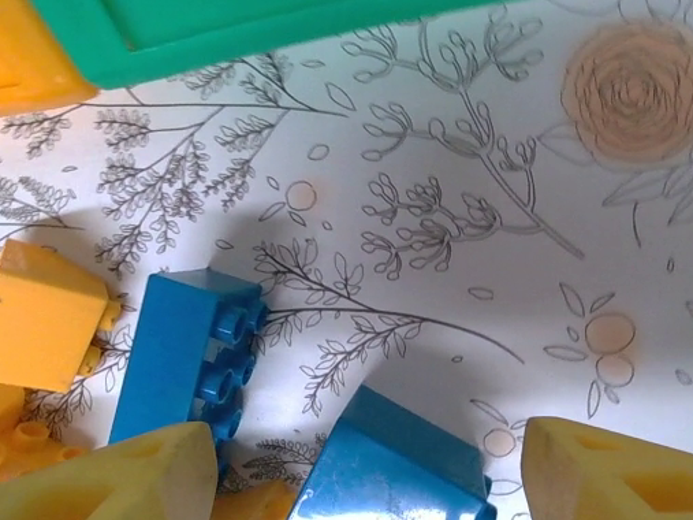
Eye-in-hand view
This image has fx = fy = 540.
Estimate how far from the lens the spot at (97,382) is. Answer: 173 mm
Given 63 mm, is the spot at (341,223) nearer the camera than that? Answer yes or no. Answer: No
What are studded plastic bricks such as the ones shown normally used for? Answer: Building toy structures.
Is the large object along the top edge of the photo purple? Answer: No, it is green.
Find the distance between the blue brick at (392,487) and the camera. Answer: 123 mm
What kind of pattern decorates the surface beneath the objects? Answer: A botanical pattern of branches, leaves and flowers.
